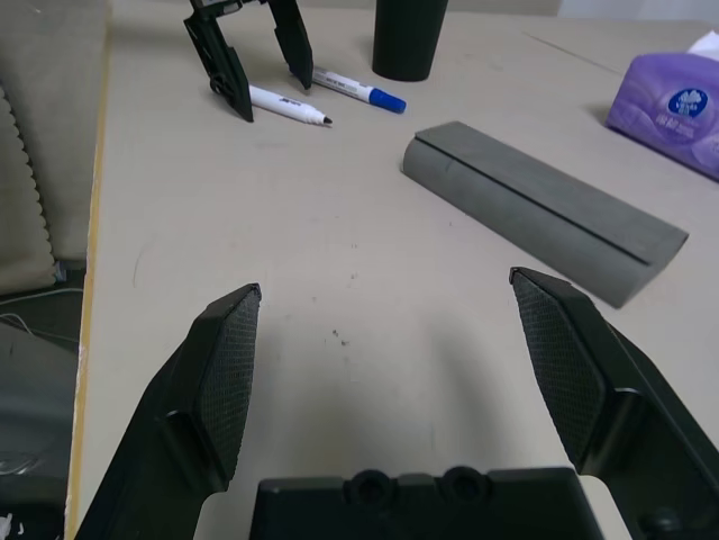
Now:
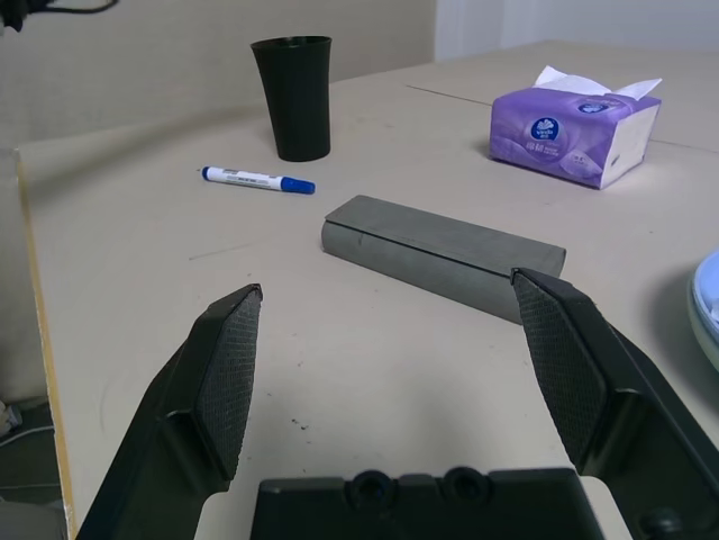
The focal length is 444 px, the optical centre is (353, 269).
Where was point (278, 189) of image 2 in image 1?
[365, 100]
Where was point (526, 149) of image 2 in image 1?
[654, 122]
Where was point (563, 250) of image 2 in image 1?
[685, 235]
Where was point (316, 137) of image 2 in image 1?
[417, 60]
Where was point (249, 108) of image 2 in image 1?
[355, 16]
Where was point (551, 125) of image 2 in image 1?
[698, 99]
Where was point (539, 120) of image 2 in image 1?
[685, 91]
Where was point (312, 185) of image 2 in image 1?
[403, 103]
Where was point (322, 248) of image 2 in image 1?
[402, 168]
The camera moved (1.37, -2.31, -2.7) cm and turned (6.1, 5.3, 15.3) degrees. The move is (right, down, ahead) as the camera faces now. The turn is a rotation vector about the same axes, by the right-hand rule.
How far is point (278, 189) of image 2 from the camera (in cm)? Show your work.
Same point in image 1: (365, 100)
Lens distortion: small
With the camera's turn undone = (365, 100) rotated by (-6.1, -5.3, -15.3) degrees = (287, 159)
Disparity in y = 159 - 189 = -30 px
Pixels from centre = 159 - 269 = -110 px
Depth = (focal length × move down - pixels from centre × move ahead) / disparity = (444 × (-2.31) - (-110) × (-2.7)) / (-30) = (-1025.64 - 297) / (-30) = -1322.64 / (-30) = 44.1 cm
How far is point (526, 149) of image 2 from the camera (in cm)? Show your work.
Same point in image 1: (654, 122)
Lens distortion: small
With the camera's turn undone = (654, 122) rotated by (-6.1, -5.3, -15.3) degrees = (550, 116)
Disparity in y = 116 - 149 = -33 px
Pixels from centre = 116 - 269 = -153 px
Depth = (focal length × move down - pixels from centre × move ahead) / disparity = (444 × (-2.31) - (-153) × (-2.7)) / (-33) = (-1025.64 - 413.1) / (-33) = -1438.74 / (-33) = 43.6 cm
